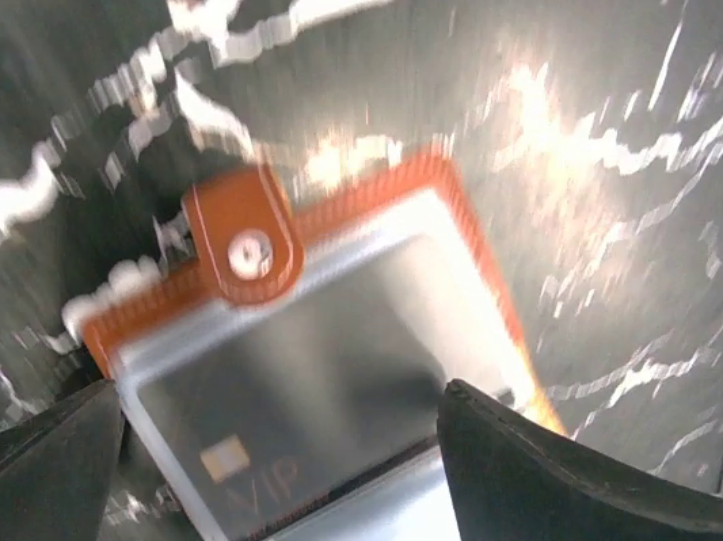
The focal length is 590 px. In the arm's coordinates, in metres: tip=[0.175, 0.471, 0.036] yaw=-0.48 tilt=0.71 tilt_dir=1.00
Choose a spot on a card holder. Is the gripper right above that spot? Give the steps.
Card holder: pixel (282, 355)
Where the gripper would land: (278, 393)
Error right in the image ≈ 0.002 m
Error up in the image ≈ 0.010 m
Image right, in the arm's axes = (cos(yaw), sin(yaw)) = (cos(-0.48), sin(-0.48)) = (0.887, -0.462)
Image up, in the arm's axes = (-sin(yaw), cos(yaw)) = (0.462, 0.887)
Move = error right × image right + error up × image up = 0.002 × (0.887, -0.462) + 0.010 × (0.462, 0.887) = (0.006, 0.008) m
Goal = tip + move = (0.175, 0.471) + (0.006, 0.008) = (0.181, 0.479) m
Distance to move = √(0.006² + 0.008²) = 0.010 m
Lined up (within 0.02 m)? 0.010 < 0.02, so yes
